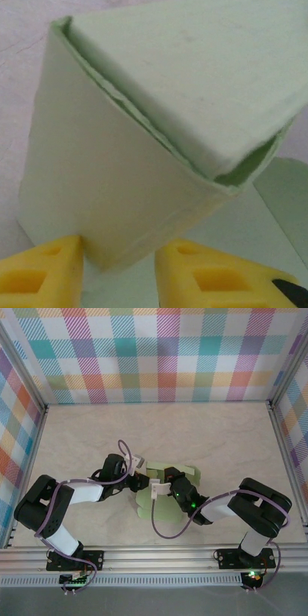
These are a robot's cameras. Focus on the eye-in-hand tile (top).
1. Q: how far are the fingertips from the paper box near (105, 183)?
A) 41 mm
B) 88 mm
A
